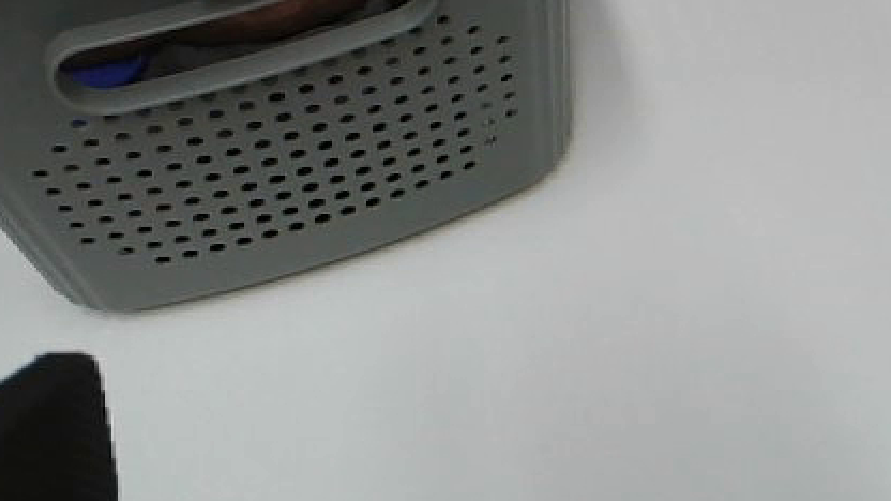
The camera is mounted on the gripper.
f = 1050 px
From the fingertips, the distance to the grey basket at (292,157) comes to 27.3 cm.
